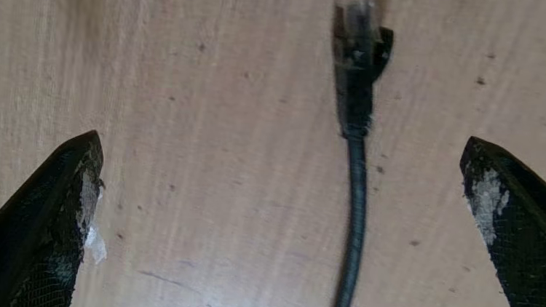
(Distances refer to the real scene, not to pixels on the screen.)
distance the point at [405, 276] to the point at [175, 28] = 11.6 centimetres
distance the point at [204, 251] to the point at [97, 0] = 8.5 centimetres
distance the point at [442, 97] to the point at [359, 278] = 6.8 centimetres
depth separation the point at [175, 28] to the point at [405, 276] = 4.1 centimetres
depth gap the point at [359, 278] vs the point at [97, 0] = 4.3 centimetres
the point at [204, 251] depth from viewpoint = 15.8 centimetres
